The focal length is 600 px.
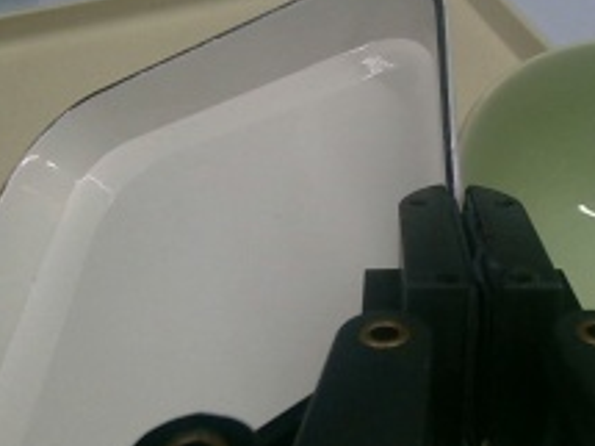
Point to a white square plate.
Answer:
[192,283]

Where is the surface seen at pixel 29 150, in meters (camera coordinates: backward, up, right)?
(-0.240, 0.027, -0.097)

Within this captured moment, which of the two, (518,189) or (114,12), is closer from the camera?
(518,189)

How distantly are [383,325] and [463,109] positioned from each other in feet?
0.609

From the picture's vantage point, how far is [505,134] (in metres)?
0.163

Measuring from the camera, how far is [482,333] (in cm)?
7.8

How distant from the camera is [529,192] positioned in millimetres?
189

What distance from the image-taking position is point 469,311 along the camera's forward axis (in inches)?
2.99

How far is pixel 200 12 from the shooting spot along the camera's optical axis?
288mm

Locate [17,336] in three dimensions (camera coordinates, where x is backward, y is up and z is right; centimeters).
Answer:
(-20.2, -3.4, -8.4)

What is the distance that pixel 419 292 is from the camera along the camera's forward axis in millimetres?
76

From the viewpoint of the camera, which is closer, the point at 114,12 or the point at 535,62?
the point at 535,62

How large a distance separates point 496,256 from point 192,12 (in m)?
0.243

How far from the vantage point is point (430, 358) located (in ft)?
0.215

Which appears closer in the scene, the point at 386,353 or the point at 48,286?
the point at 386,353

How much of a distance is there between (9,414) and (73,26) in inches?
6.74

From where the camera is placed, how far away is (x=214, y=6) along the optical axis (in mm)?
289

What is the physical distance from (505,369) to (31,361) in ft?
0.530
